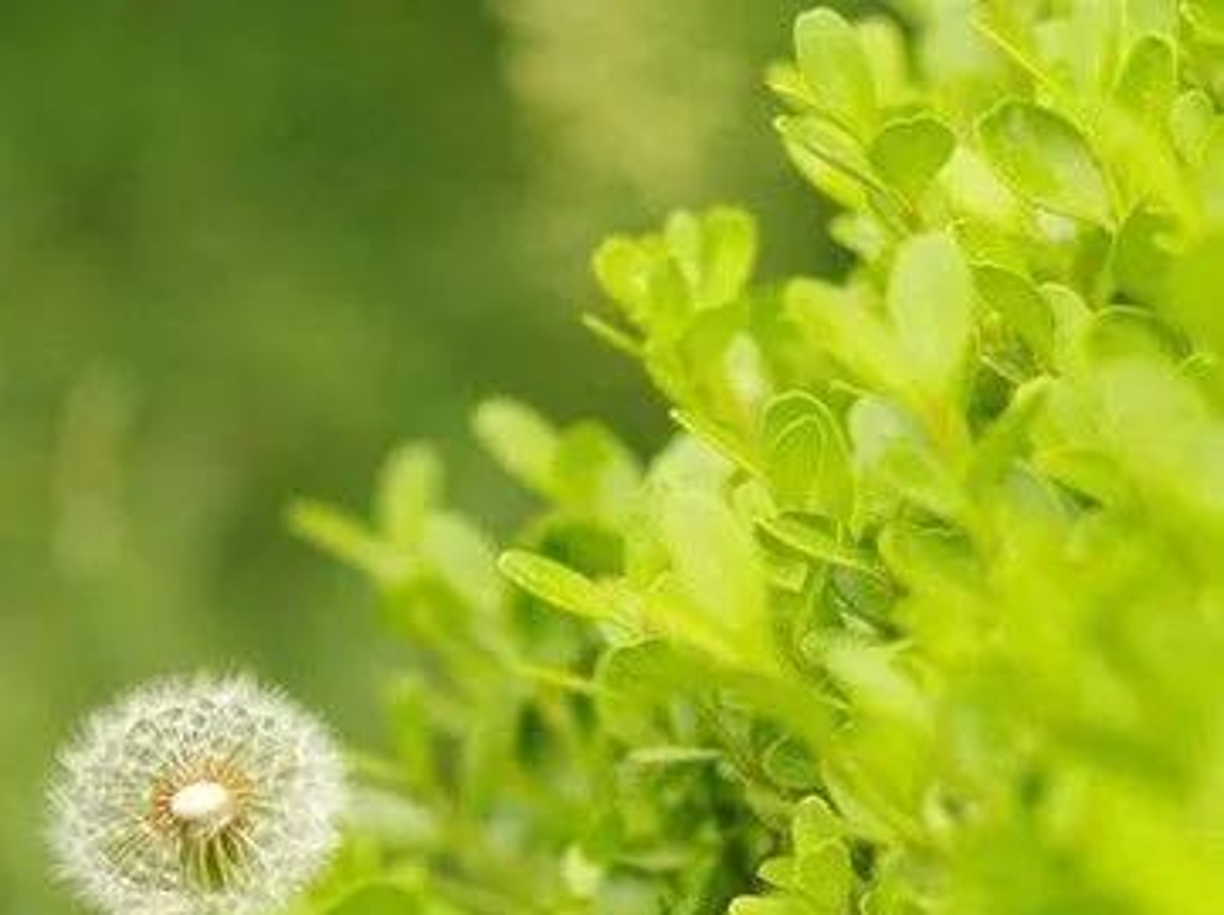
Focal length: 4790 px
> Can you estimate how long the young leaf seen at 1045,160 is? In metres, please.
I make the young leaf seen at 1045,160 about 0.021 metres.
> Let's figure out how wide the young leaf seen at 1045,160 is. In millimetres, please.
I'd say 12 millimetres.
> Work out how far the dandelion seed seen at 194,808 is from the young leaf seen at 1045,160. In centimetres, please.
roughly 15.7 centimetres
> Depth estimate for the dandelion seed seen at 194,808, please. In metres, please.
0.697 metres from the camera.
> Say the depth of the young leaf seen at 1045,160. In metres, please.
That's 0.630 metres.
